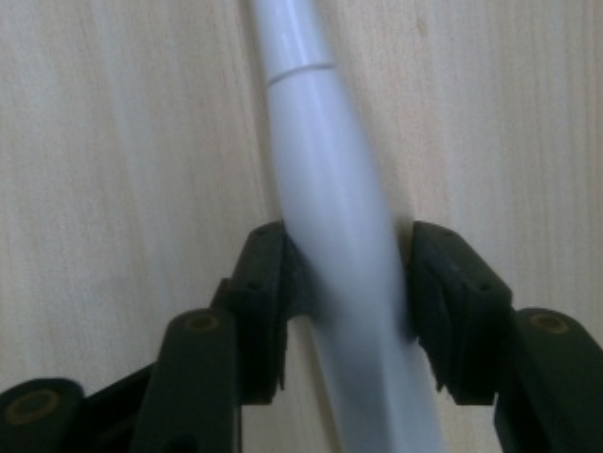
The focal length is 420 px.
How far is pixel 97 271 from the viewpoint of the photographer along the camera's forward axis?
0.113 metres

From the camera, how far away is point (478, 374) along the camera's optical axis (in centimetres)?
7.1

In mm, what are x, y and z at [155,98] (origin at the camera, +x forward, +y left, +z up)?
(106, 37, 33)

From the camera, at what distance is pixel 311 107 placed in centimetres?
8.2

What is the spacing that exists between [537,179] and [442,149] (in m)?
0.029

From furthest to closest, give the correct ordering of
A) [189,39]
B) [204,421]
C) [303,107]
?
[189,39]
[303,107]
[204,421]

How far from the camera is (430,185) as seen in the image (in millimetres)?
113

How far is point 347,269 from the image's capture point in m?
0.085

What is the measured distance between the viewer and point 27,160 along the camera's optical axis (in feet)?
0.351

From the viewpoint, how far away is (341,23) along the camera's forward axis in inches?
4.14

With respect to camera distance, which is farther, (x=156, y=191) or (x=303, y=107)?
(x=156, y=191)

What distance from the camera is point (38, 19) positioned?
0.102m

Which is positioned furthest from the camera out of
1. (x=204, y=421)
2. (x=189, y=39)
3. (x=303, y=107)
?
(x=189, y=39)

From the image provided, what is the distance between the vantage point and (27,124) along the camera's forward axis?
10.6 cm

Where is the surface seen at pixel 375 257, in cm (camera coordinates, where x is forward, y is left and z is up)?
(8.5, -1.5, -0.6)

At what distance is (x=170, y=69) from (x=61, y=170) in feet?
0.126

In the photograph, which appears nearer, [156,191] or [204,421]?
[204,421]

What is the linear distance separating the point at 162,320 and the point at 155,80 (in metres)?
0.064

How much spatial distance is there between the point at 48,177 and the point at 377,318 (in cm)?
9.0

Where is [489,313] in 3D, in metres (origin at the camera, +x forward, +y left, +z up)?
(0.068, -0.031, -0.014)

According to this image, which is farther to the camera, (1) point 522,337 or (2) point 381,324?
(2) point 381,324

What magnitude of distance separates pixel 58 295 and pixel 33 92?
2.09 inches

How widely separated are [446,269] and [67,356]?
0.342 ft
